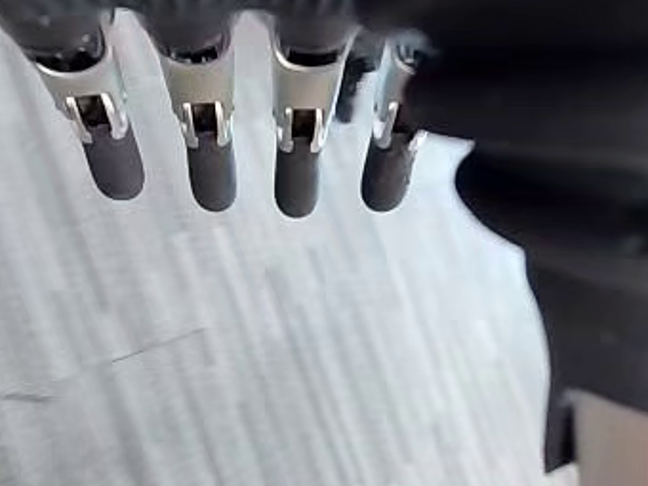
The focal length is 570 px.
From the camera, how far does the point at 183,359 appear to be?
92.0cm

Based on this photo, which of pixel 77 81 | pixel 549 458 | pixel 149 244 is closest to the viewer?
pixel 549 458

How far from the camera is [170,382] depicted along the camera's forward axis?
0.88 m

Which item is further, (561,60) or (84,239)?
(84,239)

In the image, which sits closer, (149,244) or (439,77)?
(439,77)

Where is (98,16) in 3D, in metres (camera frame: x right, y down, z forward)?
(-0.034, -0.033, 0.088)

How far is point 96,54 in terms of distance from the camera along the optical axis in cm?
10.9

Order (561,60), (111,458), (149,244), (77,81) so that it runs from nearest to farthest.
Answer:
(561,60) → (77,81) → (111,458) → (149,244)

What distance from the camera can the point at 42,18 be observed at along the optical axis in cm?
7.6

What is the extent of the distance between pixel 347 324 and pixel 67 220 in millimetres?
771

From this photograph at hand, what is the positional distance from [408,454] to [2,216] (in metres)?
1.12

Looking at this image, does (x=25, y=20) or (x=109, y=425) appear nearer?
(x=25, y=20)

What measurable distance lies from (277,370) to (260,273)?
204 mm

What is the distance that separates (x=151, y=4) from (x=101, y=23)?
1.25 inches

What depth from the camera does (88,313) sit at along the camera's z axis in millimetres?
798

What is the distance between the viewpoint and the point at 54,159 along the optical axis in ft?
2.76

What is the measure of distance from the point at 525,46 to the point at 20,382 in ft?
2.50

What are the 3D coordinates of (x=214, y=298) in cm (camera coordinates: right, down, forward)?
(-20.1, 10.2, 103.7)

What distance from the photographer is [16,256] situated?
0.73 meters

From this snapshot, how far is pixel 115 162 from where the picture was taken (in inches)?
5.84

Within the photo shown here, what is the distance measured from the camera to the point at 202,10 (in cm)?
7.0

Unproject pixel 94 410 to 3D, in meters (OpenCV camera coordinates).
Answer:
(-0.314, 0.229, 0.748)

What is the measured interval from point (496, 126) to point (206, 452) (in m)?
0.93
